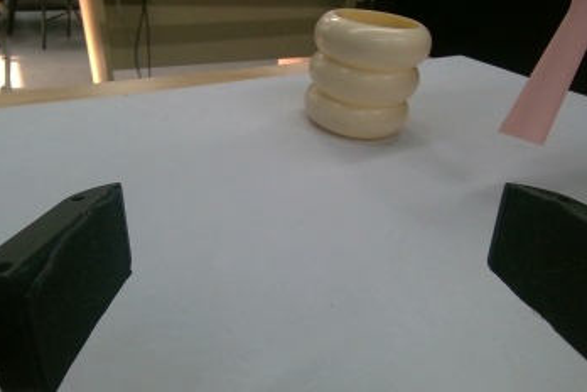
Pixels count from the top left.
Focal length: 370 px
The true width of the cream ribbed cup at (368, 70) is 9.8 cm.
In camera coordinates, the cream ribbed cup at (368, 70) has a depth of 30.9 cm.
